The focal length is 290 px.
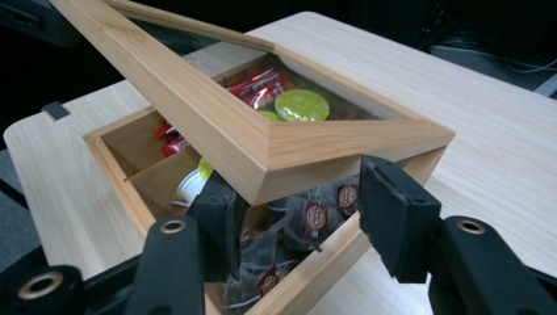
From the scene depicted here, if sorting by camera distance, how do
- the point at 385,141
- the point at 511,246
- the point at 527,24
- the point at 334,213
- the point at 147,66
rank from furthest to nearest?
the point at 527,24
the point at 511,246
the point at 334,213
the point at 385,141
the point at 147,66

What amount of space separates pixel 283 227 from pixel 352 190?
0.060m

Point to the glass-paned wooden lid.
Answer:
(263, 141)

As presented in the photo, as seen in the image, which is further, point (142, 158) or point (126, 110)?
point (126, 110)

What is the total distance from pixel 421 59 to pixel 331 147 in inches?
19.14

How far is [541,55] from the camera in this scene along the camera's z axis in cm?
168.8

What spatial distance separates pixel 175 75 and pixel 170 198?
16.8 centimetres

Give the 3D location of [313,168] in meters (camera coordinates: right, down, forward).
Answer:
(0.011, 0.003, 0.087)

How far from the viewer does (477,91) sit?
1.398 ft

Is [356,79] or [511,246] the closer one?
[511,246]

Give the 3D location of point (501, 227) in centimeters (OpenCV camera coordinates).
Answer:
(21.3, 6.8, 27.1)

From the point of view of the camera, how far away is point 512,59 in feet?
5.642

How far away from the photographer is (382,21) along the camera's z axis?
63.62 inches

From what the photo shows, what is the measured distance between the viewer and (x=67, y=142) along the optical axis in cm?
36.3

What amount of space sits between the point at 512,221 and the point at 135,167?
383 millimetres

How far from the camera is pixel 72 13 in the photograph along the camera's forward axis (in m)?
0.166

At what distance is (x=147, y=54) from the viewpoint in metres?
0.127

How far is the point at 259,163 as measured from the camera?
7.5 centimetres
